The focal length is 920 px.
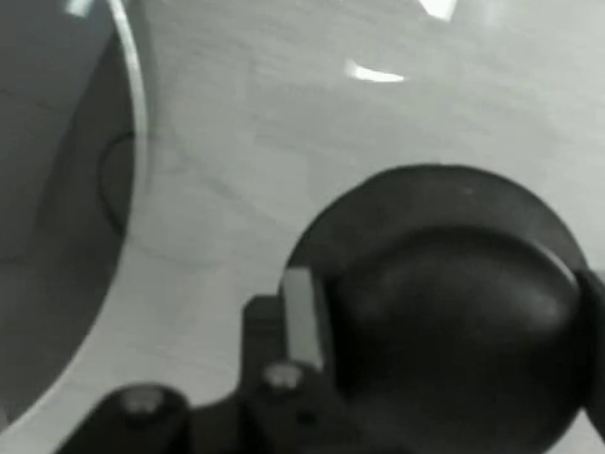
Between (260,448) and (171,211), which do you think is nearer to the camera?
(260,448)

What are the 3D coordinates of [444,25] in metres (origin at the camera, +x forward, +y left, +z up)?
(0.381, -0.058, 0.083)

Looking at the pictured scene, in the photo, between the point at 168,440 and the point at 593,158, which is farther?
the point at 593,158

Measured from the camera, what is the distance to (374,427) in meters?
0.154

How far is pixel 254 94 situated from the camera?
38.7 cm

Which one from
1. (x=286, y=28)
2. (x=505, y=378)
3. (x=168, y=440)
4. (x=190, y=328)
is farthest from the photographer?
(x=190, y=328)

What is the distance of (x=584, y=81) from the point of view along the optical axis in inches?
15.41

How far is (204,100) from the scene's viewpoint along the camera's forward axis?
387mm

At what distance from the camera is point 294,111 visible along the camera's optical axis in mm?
390

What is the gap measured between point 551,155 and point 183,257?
0.548 feet

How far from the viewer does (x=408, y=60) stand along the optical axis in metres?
0.386

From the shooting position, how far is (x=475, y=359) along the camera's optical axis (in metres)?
0.152

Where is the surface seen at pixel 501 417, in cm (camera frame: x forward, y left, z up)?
(15.3, -3.3, -3.2)

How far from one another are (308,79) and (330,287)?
0.785 ft

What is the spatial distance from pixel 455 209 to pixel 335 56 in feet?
0.768

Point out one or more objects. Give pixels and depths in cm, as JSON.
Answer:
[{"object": "lid", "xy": [601, 63], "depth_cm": 38.9}]

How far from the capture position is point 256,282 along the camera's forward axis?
1.346 ft
